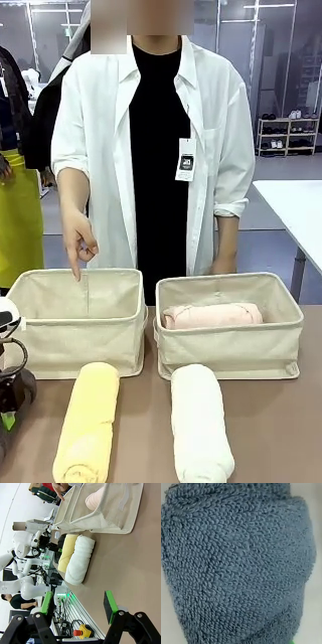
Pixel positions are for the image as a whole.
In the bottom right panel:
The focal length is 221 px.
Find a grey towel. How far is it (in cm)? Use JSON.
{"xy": [236, 577], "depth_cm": 8.7}
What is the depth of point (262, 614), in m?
0.094
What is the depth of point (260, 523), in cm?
8.3
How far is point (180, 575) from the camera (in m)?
0.090
